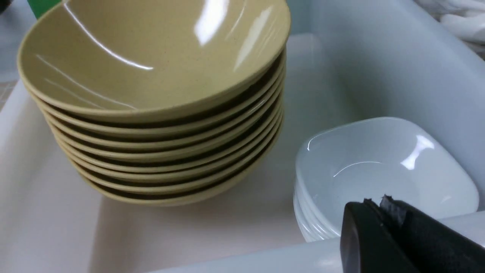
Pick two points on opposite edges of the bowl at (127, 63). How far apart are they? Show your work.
Actual span ≈ 19.0 cm
Edge pixels: (17, 61), (273, 61)
Span in the image = 273 - 17 = 256 px
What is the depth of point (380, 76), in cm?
39.2
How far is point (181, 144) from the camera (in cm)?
24.1
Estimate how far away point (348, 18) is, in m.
0.454
